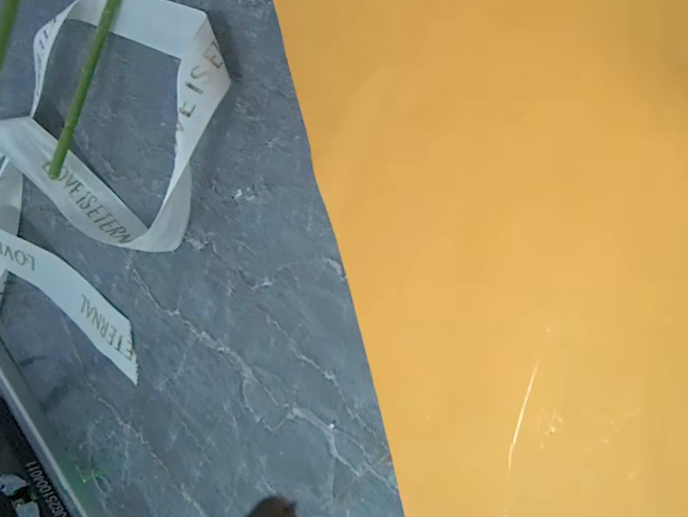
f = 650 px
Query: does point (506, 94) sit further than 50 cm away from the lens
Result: no
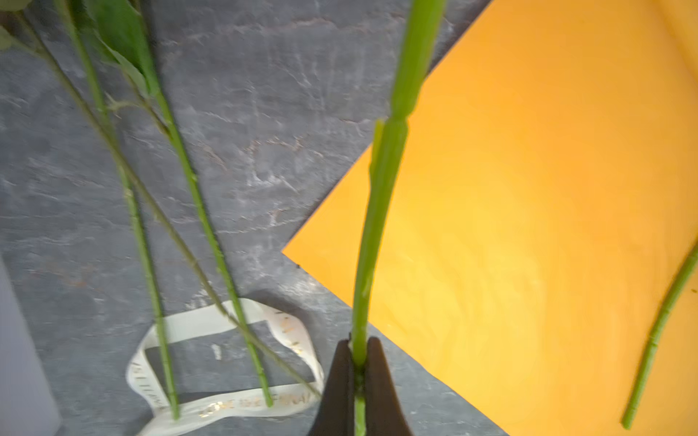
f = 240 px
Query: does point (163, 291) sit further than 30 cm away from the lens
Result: no
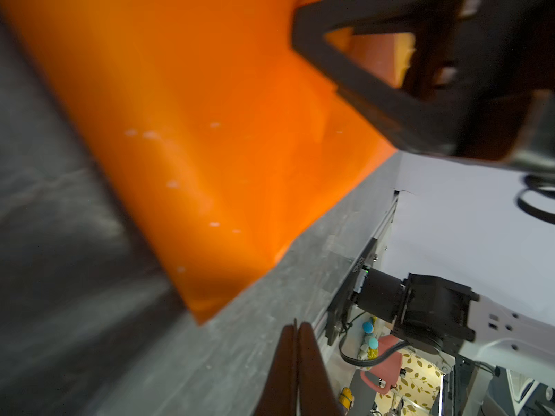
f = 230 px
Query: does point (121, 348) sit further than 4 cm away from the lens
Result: yes
